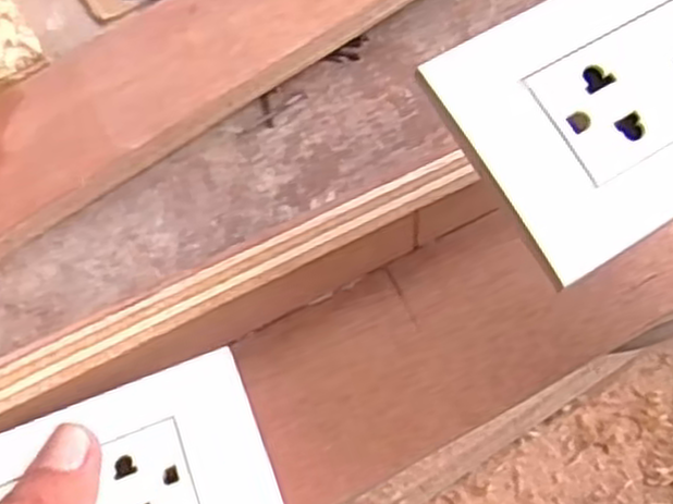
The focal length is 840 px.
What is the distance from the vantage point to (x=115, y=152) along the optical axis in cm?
36.1

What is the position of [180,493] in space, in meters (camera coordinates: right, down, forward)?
(-0.047, 0.074, 0.270)

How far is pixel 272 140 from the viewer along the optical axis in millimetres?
387

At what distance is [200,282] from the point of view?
0.999ft

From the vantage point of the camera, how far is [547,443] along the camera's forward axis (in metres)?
0.799

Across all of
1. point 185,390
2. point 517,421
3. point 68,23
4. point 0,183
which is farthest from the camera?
point 517,421

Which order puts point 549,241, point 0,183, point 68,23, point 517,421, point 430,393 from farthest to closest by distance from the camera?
point 517,421 > point 68,23 > point 0,183 > point 430,393 > point 549,241

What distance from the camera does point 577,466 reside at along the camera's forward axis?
78.8cm

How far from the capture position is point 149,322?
300 millimetres

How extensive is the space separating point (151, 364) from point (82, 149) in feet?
0.361

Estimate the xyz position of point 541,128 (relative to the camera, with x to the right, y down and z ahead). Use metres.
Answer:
(0.055, -0.033, 0.220)

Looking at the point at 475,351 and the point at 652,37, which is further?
the point at 475,351

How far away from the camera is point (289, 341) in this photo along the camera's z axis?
1.083ft

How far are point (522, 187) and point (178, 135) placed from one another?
19.9 centimetres

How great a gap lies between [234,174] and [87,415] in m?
0.133

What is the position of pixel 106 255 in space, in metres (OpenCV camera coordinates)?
(-0.095, 0.001, 0.370)

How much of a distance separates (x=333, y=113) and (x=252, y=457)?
177 millimetres

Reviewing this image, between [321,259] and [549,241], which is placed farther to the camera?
[321,259]

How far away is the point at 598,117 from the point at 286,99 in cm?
20.1

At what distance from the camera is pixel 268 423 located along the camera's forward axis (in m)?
0.318

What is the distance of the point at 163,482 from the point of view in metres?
0.273

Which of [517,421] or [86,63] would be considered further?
[517,421]
